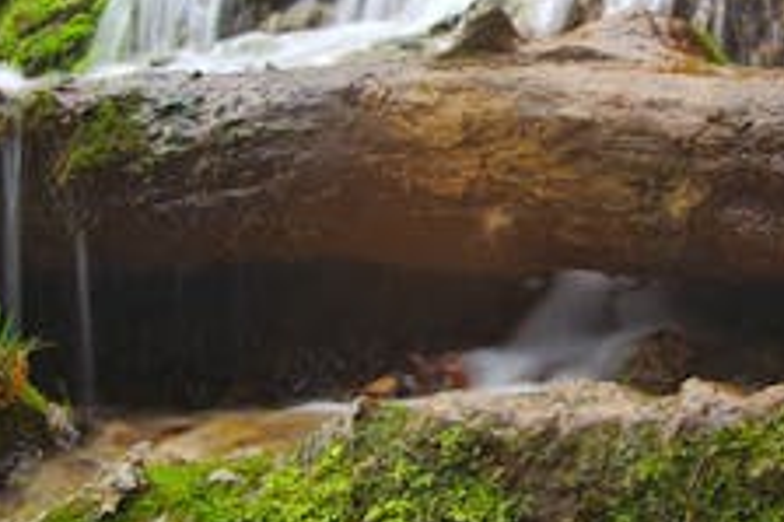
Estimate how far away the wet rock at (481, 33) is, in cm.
401.6
